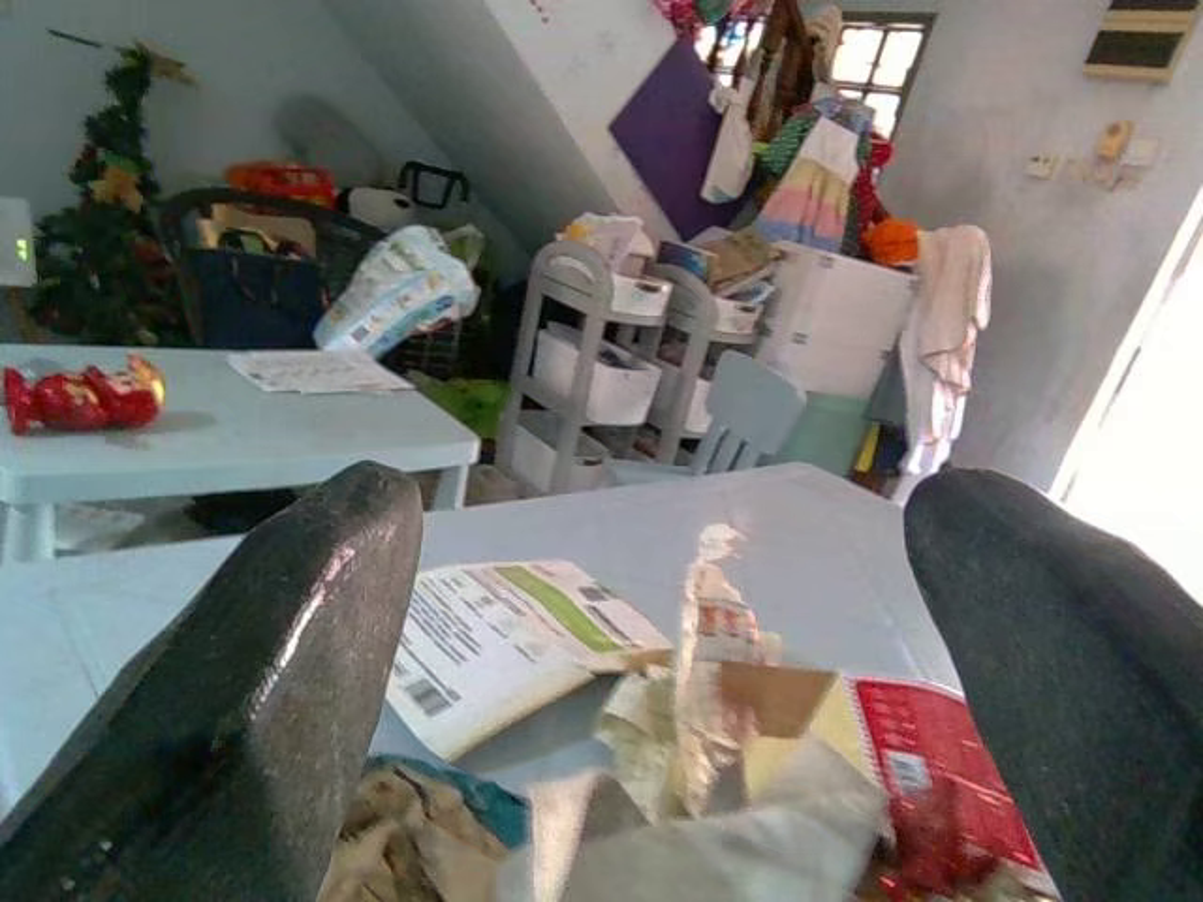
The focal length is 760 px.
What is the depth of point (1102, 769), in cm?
6.7
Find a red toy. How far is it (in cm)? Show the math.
Pixel: (72, 403)
Endpoints: (82, 372), (89, 430)
Apparent size = sqrt((89 - 82)^2 + (430 - 372)^2) = 58 px
Actual size: about 7.4 cm
Depth = focal length * actual size / apparent size = 760 * 7.4 / 58 = 97.0 cm
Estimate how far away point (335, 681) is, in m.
0.072
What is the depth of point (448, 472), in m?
1.303
